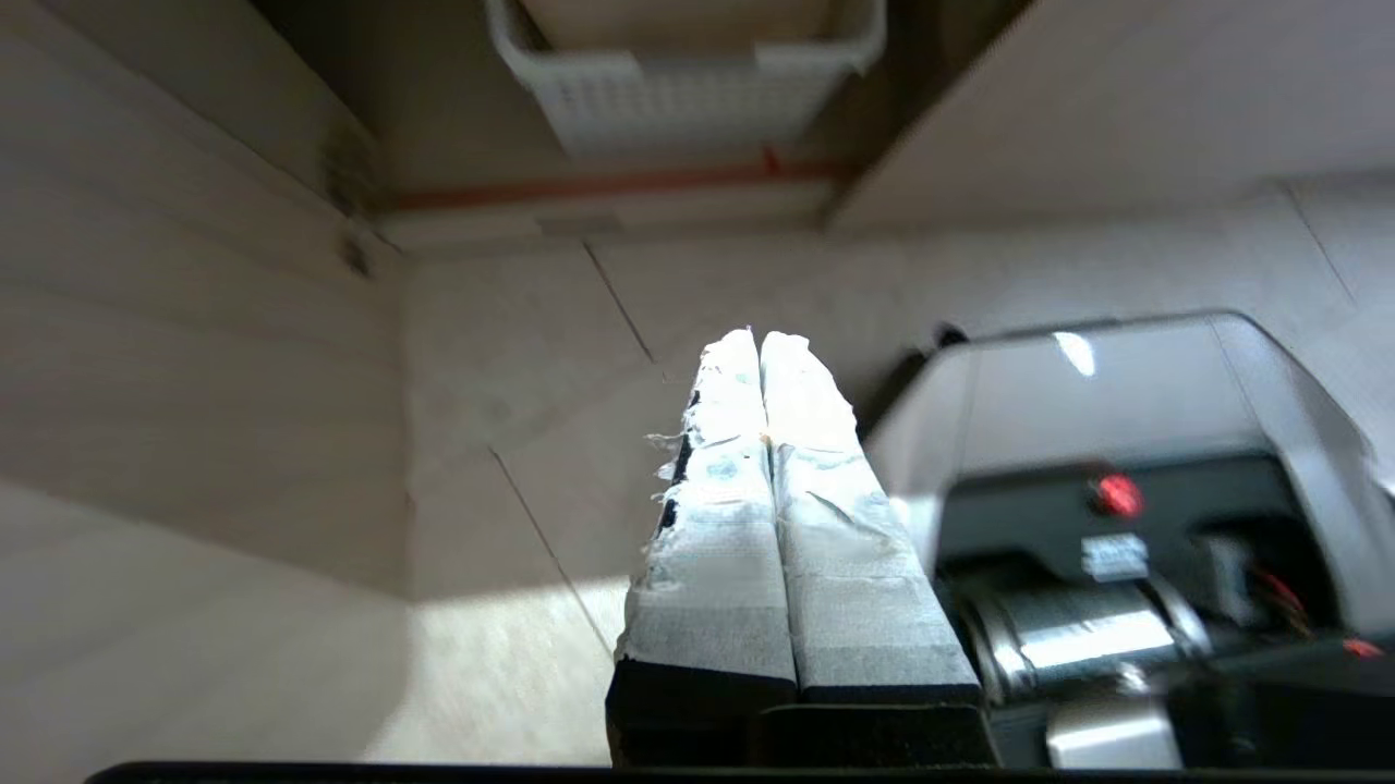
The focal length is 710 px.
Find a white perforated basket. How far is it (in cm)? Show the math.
Position in the image: (627, 105)
Endpoints: (517, 77), (845, 77)
Apparent span = 845 − 517 = 328 px
Real span ≈ 22.8 cm
Depth = focal length × real span / apparent span = 710 × 22.8 / 328 = 49.4 cm
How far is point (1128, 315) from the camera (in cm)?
75.5
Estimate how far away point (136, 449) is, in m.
0.294
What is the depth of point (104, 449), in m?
0.276
